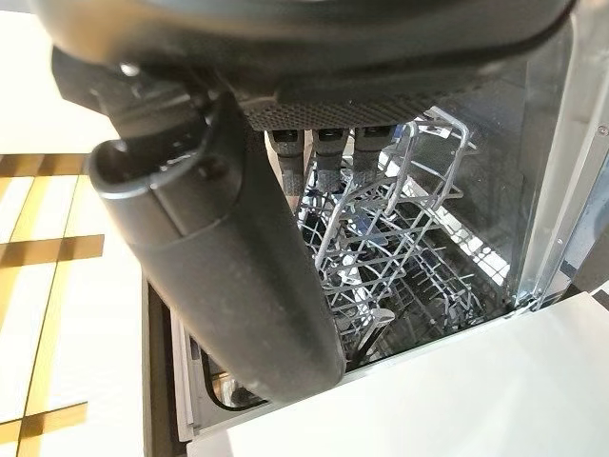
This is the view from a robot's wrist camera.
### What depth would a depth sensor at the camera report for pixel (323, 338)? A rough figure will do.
0.07 m

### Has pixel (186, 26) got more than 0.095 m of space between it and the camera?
No

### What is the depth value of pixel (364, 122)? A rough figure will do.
0.08 m

